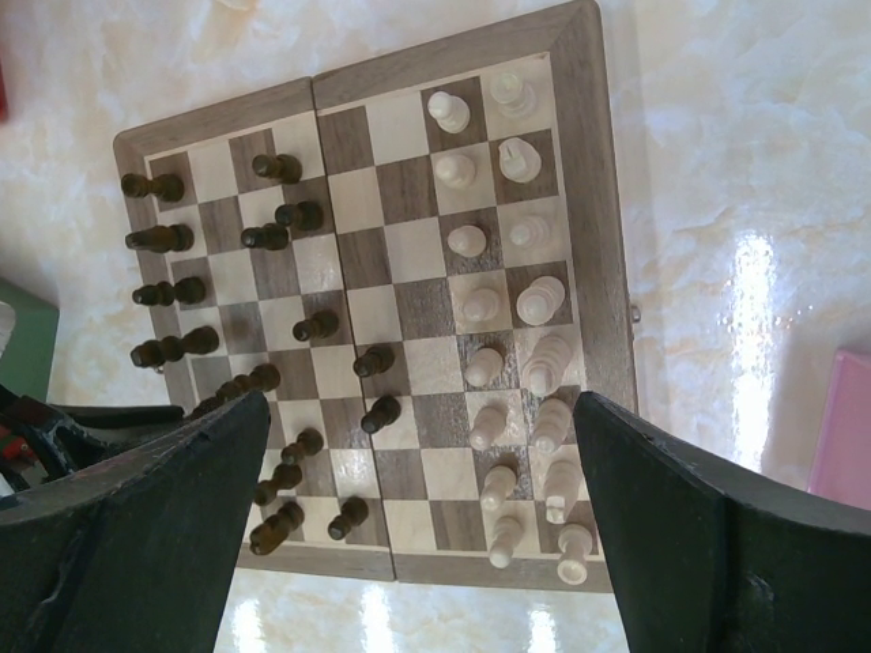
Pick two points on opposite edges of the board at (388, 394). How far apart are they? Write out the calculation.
Physical span ≈ 28.8 cm
Endpoints: (355, 64), (407, 581)
Apparent span = √((407 − 355)² + (581 − 64)²) = 520 px
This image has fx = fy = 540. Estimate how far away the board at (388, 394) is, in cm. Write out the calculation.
Distance from the camera = focal length × physical span / apparent span = 540 × 28.8 / 520 = 29.9 cm
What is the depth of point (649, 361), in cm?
27.4
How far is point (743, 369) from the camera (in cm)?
26.1
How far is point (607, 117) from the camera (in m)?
0.24
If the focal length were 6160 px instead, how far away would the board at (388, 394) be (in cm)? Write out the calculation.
Distance from the camera = focal length × physical span / apparent span = 6160 × 28.8 / 520 = 341.2 cm
